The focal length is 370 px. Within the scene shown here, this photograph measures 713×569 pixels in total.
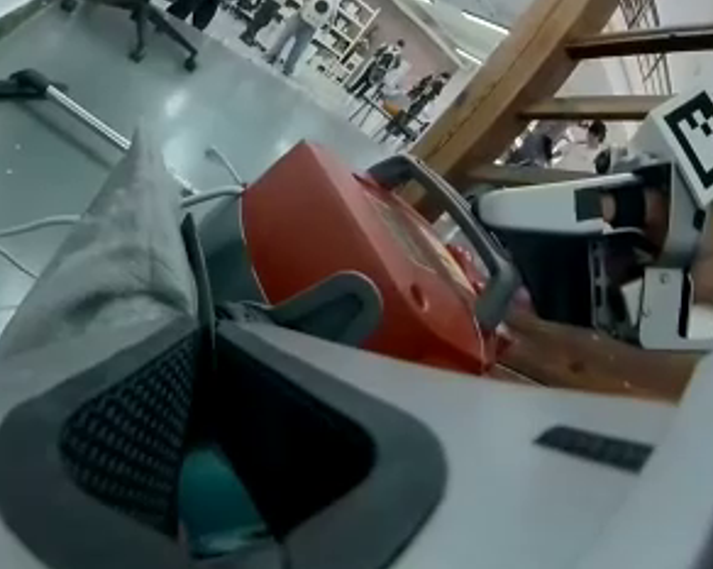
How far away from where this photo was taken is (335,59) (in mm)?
4664

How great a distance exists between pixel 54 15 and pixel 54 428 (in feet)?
4.892

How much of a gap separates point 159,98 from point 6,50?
0.529 metres

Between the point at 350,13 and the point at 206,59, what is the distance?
3913 mm

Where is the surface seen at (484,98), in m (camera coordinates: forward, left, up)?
(0.972, -0.379, 0.467)

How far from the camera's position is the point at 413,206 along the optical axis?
1.123 meters

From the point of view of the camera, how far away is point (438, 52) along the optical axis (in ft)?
17.017

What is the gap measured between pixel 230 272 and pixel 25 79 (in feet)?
2.415

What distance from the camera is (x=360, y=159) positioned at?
2.533 m

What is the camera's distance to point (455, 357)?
0.677ft

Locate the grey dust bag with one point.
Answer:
[118, 238]

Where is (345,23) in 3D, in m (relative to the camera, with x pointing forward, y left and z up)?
(4.475, -0.105, 3.568)

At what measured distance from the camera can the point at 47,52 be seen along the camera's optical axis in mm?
630

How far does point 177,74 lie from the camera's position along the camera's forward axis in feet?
3.917

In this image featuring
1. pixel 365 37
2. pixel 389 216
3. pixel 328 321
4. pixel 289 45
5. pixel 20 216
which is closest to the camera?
pixel 328 321

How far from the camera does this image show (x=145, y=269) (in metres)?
0.112

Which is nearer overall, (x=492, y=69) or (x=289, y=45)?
(x=492, y=69)

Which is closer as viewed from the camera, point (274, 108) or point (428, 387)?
point (428, 387)
